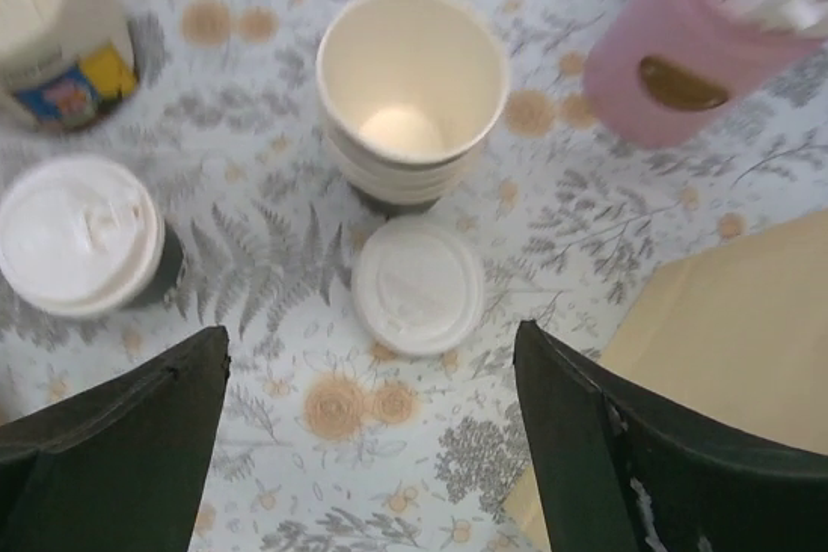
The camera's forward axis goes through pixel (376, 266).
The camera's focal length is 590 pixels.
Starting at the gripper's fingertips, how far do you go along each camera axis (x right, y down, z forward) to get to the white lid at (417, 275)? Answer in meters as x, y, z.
[0.030, -0.013, 0.262]

